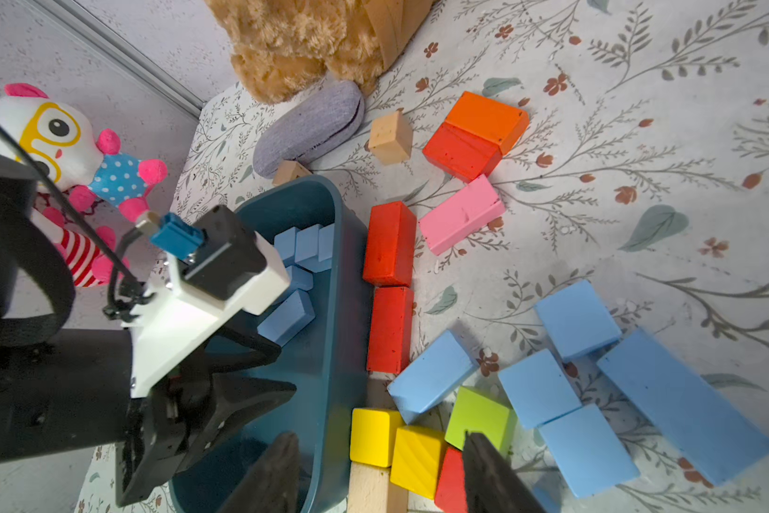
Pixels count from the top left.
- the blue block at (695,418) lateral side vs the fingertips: right
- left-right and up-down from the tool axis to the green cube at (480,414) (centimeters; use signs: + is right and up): 5.4, -5.7
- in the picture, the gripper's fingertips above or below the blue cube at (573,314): below
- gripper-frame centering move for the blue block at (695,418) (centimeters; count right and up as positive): 14.2, -3.1
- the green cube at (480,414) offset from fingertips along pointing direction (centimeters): 6.3
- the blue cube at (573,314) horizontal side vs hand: right
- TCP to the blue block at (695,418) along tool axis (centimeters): 3.9
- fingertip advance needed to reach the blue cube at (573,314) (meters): 0.078
